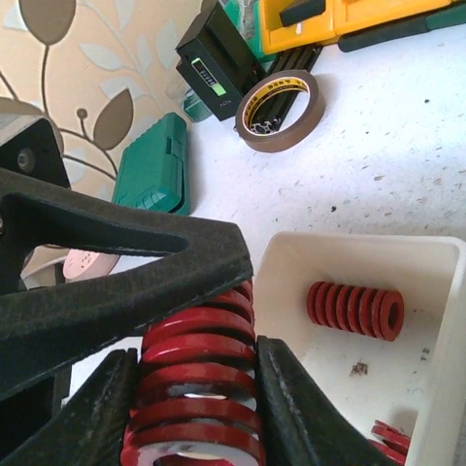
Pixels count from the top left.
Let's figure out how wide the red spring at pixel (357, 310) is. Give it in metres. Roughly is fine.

0.03 meters

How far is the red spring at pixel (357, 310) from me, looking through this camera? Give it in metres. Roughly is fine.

0.23 meters

